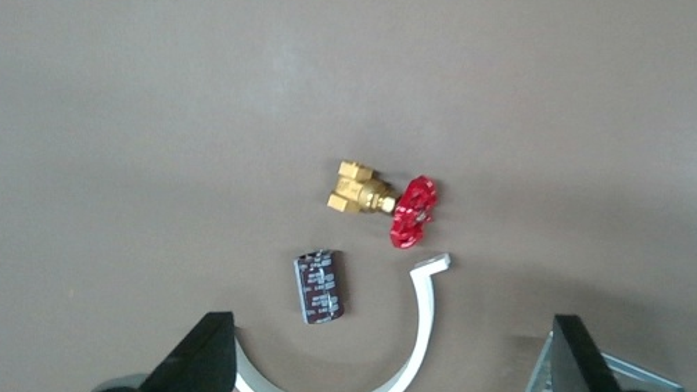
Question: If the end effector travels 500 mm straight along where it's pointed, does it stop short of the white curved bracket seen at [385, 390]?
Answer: no

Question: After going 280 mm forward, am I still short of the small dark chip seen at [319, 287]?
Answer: no

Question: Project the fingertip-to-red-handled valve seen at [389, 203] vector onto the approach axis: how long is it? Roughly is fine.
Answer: 209 mm

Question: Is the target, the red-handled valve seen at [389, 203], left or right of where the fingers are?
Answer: left

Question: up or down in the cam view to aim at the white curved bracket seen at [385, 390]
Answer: down

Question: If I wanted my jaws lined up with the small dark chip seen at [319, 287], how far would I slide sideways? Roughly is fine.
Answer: 66 mm left

